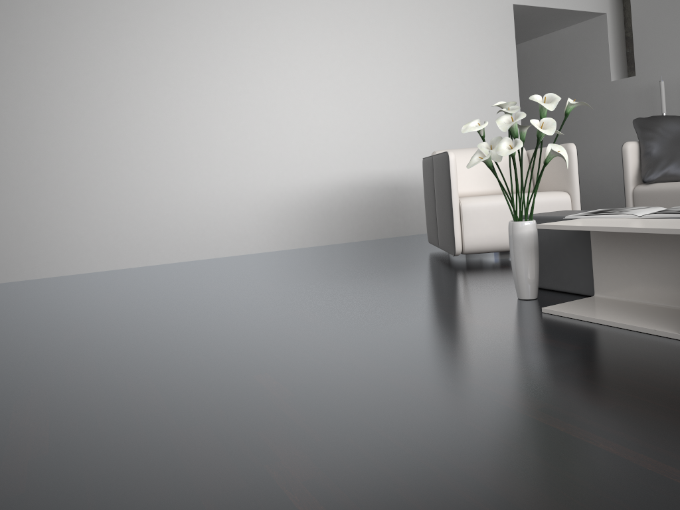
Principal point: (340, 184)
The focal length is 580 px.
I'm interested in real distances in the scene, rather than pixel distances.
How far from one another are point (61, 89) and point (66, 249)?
1.14m

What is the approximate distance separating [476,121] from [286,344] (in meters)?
1.11

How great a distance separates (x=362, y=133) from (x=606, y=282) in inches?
129

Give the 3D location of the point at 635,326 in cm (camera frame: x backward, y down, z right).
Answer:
(-177, 43, 89)

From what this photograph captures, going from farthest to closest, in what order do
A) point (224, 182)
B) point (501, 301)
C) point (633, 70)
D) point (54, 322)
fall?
point (633, 70) → point (224, 182) → point (54, 322) → point (501, 301)

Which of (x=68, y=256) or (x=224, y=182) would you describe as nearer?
(x=68, y=256)

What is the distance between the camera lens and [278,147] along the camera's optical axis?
4877 millimetres

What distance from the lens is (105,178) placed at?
428cm

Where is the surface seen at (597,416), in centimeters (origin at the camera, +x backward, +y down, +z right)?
(-118, 47, 52)

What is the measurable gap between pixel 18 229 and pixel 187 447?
344cm

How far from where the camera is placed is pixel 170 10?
4.53 meters

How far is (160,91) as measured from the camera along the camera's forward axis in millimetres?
4469

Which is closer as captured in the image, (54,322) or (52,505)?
(52,505)

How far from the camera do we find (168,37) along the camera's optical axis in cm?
451

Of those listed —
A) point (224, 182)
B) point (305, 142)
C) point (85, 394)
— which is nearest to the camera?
point (85, 394)

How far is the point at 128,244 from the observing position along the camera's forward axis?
14.2 feet

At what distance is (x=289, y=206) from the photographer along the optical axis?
193 inches

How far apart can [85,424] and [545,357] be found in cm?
116

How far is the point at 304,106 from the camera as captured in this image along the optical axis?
16.4 feet

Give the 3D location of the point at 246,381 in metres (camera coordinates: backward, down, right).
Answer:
(-1.55, 0.52, -0.25)

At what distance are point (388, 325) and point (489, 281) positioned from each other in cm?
90

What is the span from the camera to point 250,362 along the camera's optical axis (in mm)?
1715

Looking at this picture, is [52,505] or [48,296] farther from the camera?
[48,296]
